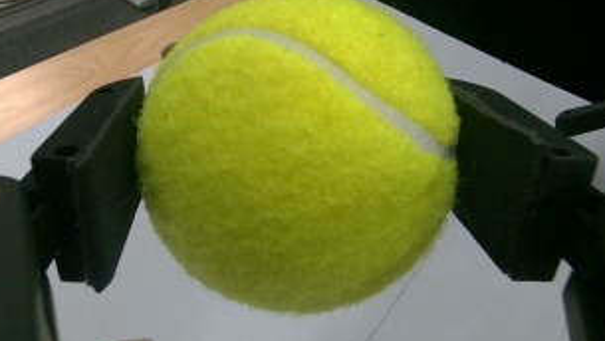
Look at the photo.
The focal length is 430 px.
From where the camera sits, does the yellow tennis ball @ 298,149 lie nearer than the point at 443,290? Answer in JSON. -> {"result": true}
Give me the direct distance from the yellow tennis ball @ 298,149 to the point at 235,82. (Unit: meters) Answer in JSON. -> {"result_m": 0.017}
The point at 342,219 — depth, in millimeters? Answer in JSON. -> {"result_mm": 82}
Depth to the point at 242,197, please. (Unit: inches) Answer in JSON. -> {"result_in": 3.2}
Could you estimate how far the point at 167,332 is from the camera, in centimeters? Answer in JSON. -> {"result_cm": 25.2}
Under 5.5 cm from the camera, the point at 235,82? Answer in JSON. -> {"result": false}
